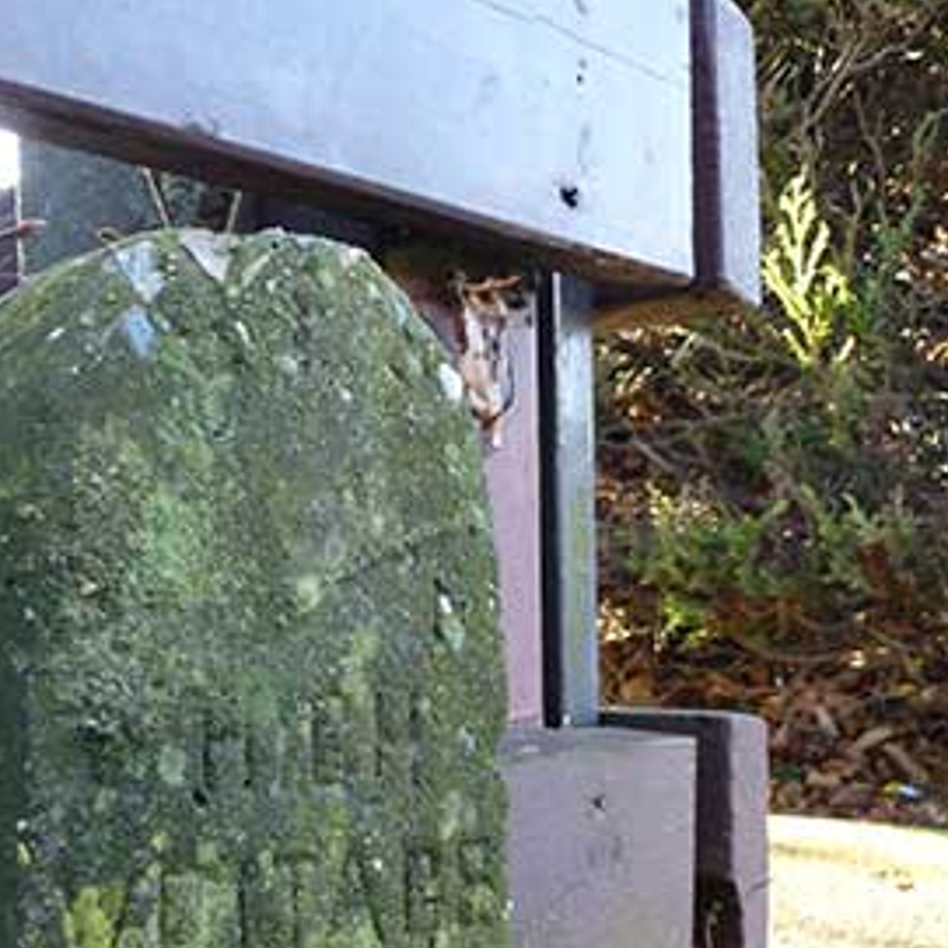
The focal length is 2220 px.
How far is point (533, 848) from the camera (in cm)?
87.5
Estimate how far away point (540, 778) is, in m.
0.88
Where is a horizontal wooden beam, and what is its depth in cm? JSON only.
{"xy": [715, 173], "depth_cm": 99.7}
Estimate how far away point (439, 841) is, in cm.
72.4
